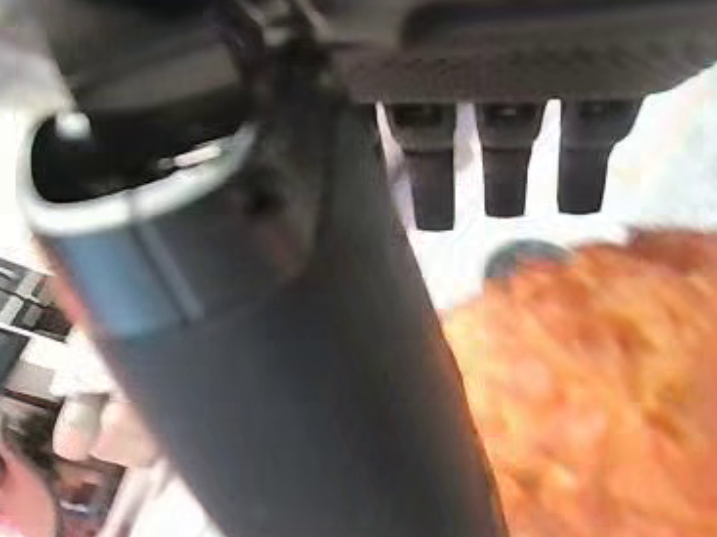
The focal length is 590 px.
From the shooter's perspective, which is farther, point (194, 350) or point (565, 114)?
point (565, 114)

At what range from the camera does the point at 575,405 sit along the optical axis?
111mm

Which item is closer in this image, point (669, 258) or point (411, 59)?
point (411, 59)

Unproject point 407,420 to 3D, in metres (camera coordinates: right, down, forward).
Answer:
(0.006, 0.018, 0.070)

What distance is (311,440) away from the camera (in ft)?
0.210

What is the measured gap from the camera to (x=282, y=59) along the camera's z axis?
5.4 centimetres

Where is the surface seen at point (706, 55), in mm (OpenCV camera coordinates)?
(36, -22, 56)

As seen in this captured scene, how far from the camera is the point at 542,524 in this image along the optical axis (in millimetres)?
107

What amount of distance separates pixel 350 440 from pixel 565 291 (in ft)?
0.246

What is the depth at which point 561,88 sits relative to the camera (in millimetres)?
67

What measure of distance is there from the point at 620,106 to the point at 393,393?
0.065 meters

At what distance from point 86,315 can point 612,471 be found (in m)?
0.088

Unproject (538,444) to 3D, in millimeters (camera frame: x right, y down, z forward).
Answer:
(35, 34, 111)

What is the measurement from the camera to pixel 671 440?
9.6 cm

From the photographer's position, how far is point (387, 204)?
0.215ft

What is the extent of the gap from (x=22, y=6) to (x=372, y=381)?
4.5 centimetres

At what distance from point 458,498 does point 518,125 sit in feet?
0.212

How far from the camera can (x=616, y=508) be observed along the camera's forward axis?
0.330ft

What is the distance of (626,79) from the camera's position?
0.207 feet

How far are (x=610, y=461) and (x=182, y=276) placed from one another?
0.085m

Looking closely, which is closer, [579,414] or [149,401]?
[149,401]
